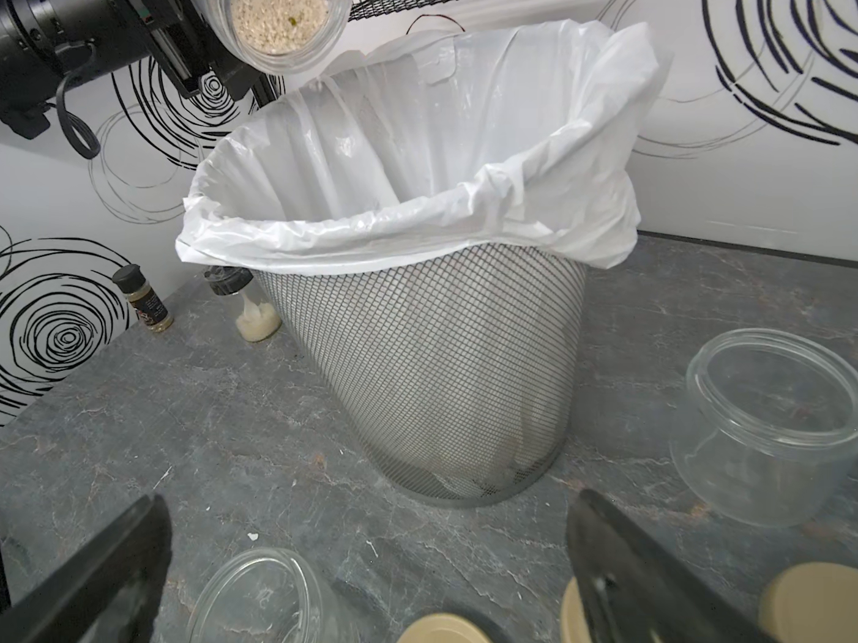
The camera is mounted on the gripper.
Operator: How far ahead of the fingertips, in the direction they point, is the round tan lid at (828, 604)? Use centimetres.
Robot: 7.3 centimetres
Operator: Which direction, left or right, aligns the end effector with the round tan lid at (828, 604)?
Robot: right
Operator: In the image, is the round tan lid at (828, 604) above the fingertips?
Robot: no
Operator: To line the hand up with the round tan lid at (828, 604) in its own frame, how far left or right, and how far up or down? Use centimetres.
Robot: right by 26.3 centimetres; down by 17.4 centimetres
